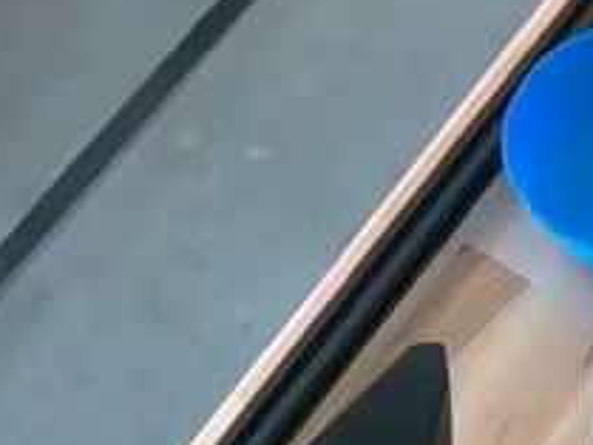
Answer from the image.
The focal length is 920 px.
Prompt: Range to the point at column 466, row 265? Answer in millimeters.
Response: 432 mm

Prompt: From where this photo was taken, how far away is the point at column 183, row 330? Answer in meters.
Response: 1.560 m

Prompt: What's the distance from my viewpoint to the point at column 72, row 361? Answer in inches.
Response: 64.1 in

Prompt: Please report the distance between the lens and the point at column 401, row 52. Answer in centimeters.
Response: 163.3 cm

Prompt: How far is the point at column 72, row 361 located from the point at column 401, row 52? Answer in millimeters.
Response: 776 mm

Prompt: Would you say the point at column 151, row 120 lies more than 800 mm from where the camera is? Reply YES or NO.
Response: YES

